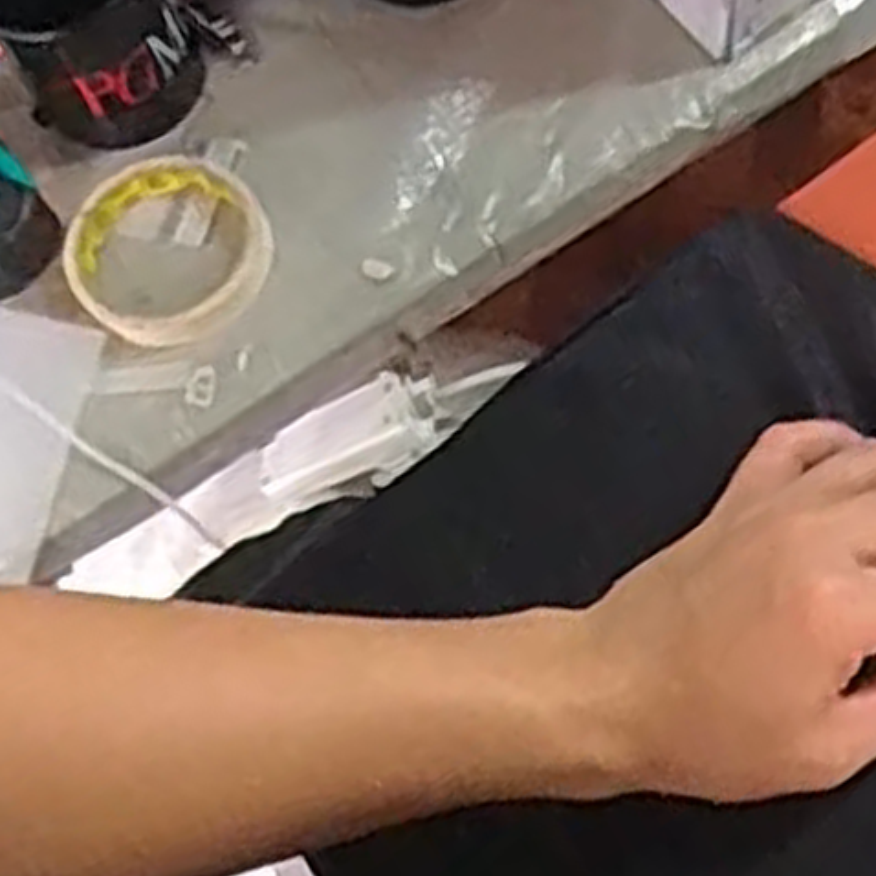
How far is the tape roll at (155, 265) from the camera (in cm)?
68.4
